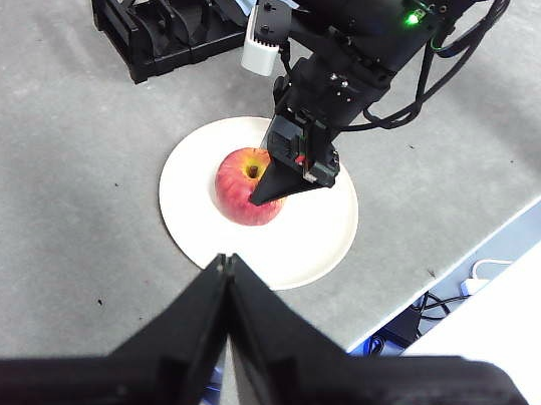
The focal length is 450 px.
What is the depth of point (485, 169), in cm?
54.2
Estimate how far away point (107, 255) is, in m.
0.429
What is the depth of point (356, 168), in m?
0.521
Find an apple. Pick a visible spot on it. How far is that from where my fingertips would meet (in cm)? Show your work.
Where the fingertips would meet: at (226, 267), depth ≈ 13.3 cm
Apple: at (243, 167), depth ≈ 44.1 cm
Ahead = object depth - fingertip depth = 44.1 - 13.3 = 30.8 cm
Right of the fingertips ≈ 1.6 cm
Down from the fingertips ≈ -3.5 cm
Straight-line distance = √(ahead² + right² + down²) = √(30.8² + 1.6² + (-3.5)²) = 31.0 cm
